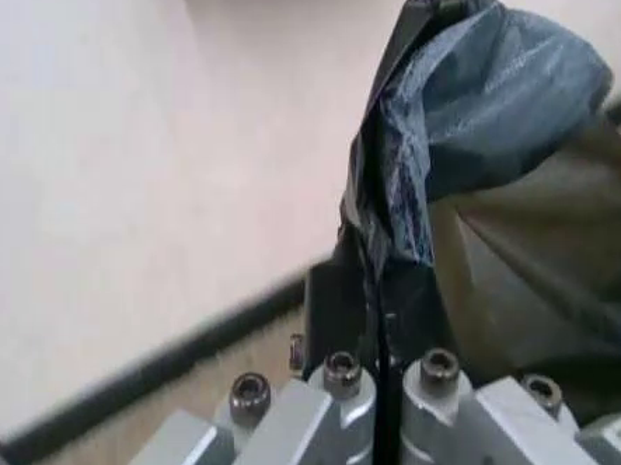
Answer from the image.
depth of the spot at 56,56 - 45 centimeters.
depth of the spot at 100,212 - 53 centimeters.
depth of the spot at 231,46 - 51 centimeters.
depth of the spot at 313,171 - 62 centimeters.
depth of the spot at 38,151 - 48 centimeters.
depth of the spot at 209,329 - 68 centimeters.
